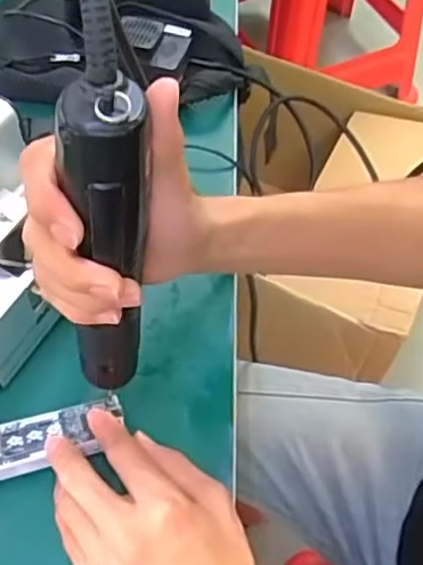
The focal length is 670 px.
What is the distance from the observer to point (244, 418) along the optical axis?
665mm

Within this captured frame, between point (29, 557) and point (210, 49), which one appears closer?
point (29, 557)

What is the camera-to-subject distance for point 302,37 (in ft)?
4.660

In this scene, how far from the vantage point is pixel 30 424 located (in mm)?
426

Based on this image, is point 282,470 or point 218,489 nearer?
point 218,489

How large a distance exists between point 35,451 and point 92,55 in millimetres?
265

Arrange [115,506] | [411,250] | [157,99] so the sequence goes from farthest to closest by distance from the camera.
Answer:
[411,250], [115,506], [157,99]

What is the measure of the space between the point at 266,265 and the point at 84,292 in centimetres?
12.5

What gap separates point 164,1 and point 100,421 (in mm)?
419

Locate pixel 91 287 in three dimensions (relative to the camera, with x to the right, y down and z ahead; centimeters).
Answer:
(-5.2, 0.1, 28.8)

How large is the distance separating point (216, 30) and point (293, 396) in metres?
0.357

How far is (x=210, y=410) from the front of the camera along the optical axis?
484 millimetres

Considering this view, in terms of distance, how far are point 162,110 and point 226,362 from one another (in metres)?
0.271

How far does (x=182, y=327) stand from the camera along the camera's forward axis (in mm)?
499

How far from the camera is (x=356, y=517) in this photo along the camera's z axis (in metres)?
0.618

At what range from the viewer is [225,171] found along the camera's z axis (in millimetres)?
575

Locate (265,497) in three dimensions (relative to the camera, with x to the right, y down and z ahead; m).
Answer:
(0.047, 0.195, 0.665)

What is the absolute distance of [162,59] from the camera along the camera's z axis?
0.591m

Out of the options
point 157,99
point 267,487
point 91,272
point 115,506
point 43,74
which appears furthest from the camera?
point 267,487

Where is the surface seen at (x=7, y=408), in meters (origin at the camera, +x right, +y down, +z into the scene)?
(-0.138, 0.083, 0.461)

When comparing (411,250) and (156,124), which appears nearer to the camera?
(156,124)

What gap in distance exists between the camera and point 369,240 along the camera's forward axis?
396 mm
